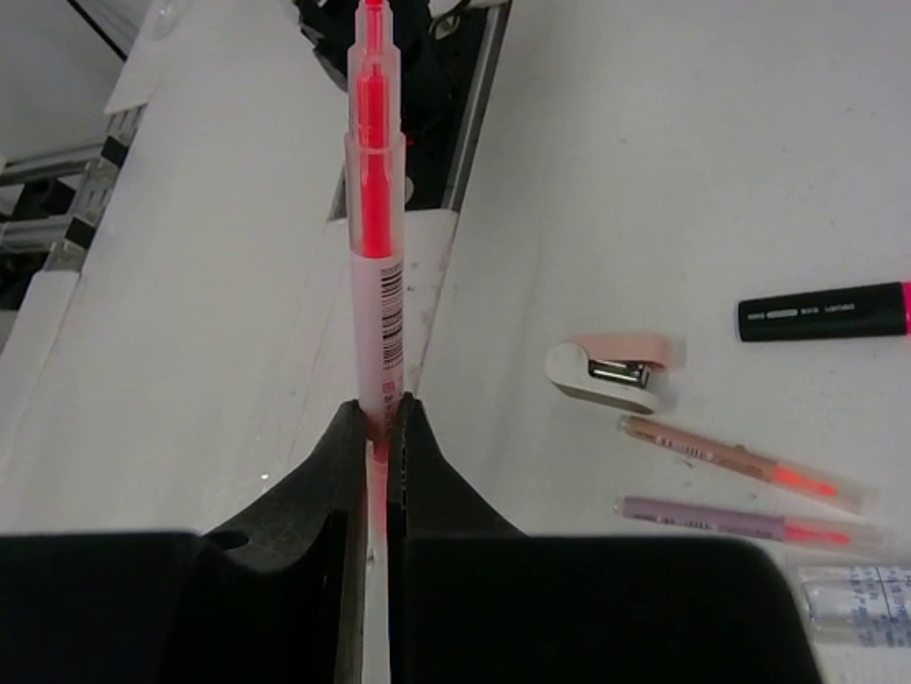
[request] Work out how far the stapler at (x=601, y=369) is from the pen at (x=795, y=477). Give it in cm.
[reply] about 10.8 cm
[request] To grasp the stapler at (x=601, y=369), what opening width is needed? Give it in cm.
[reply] about 4.0 cm
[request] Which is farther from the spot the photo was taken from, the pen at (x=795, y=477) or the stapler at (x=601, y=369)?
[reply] the stapler
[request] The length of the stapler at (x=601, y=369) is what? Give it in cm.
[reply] about 5.7 cm
